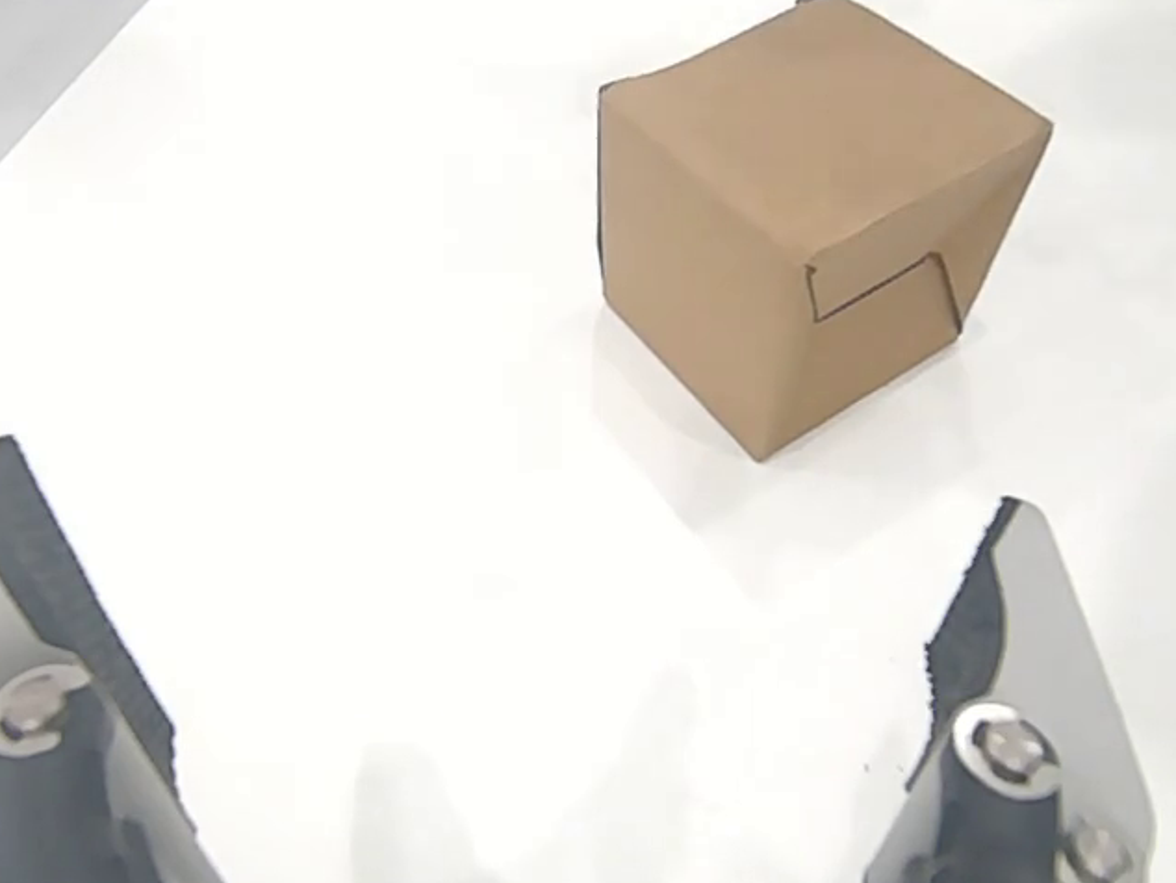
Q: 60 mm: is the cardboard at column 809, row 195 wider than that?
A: yep
